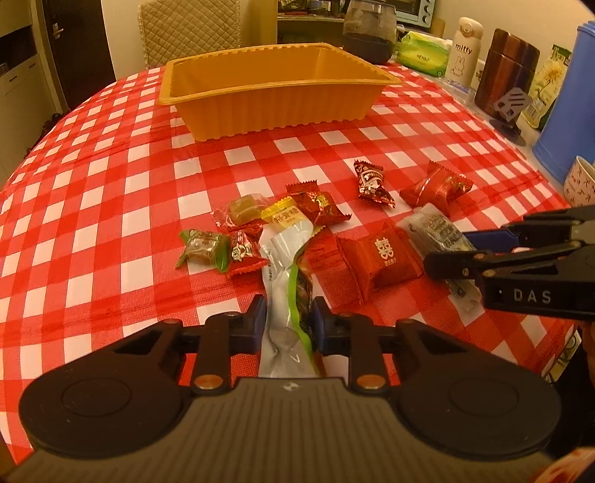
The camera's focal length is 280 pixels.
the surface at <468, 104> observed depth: 43.7 centimetres
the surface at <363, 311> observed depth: 17.0 centimetres
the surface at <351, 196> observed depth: 23.9 centimetres
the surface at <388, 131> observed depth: 32.0 centimetres
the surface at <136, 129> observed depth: 31.2 centimetres
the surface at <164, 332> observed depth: 8.4 centimetres
